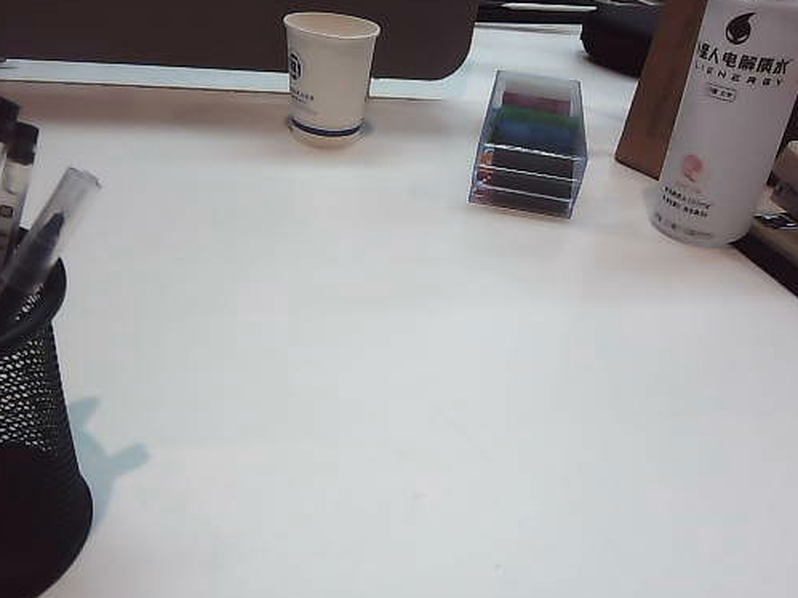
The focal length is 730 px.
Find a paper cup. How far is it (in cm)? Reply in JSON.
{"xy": [330, 45], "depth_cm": 52.6}
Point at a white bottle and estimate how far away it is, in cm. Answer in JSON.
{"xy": [757, 35], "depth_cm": 41.9}
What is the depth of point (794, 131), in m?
0.545
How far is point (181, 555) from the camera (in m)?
0.251
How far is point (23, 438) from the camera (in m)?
0.206
